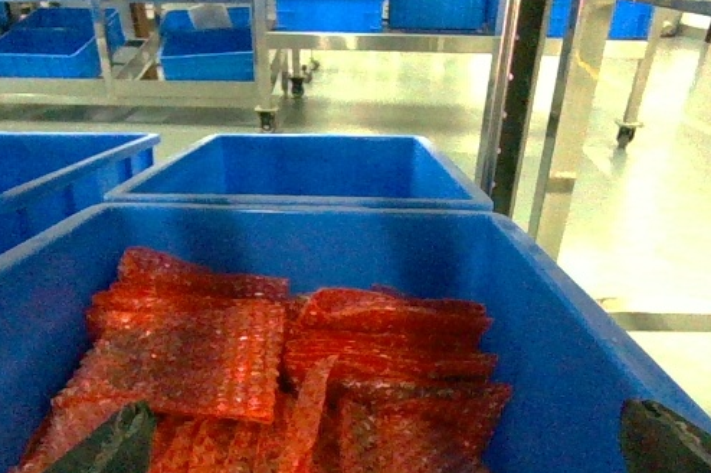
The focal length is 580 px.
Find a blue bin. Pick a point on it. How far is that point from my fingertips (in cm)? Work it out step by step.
Where the fingertips would meet: pixel (381, 426), depth ≈ 10.1 cm
Blue bin: pixel (226, 168), depth ≈ 92.2 cm
Forward = object depth - fingertip depth = 92.2 - 10.1 = 82.1 cm
Right of the fingertips ≈ -17.4 cm
Down from the fingertips ≈ -22.6 cm
Distance = √(forward² + right² + down²) = √(82.1² + (-17.4)² + (-22.6)²) = 86.9 cm
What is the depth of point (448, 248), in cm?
49.2
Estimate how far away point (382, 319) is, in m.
0.412
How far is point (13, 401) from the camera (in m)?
0.341
